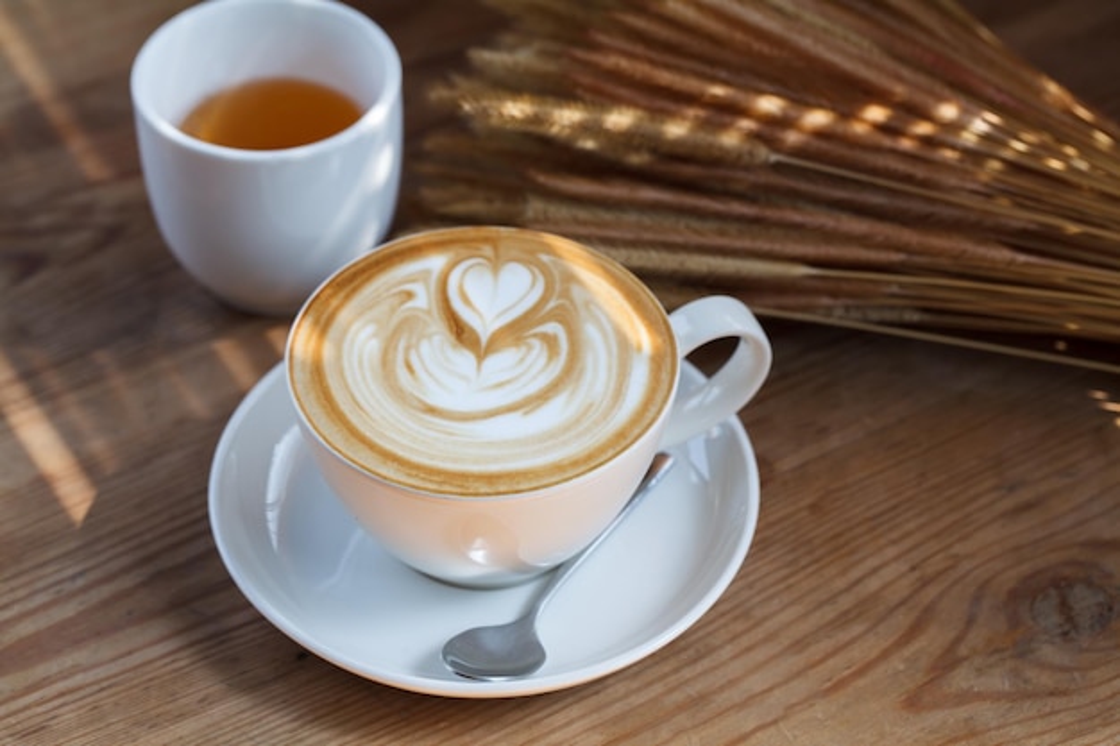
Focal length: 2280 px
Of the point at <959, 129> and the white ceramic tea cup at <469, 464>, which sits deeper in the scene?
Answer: the point at <959, 129>
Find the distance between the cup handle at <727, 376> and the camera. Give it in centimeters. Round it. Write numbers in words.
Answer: sixty-four centimetres
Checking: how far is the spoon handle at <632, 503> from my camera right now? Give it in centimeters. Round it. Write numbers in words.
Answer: sixty-five centimetres
